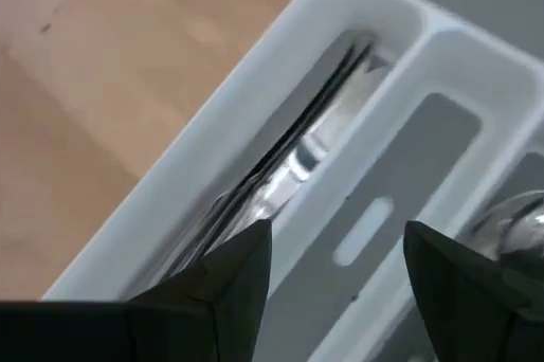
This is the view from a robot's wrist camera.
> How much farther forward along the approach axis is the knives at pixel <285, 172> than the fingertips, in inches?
3.2 inches
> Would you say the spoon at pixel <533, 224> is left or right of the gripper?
Right
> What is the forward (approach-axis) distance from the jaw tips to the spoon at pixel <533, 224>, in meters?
0.028 meters
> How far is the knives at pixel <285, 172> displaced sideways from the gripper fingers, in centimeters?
2.3 centimeters left
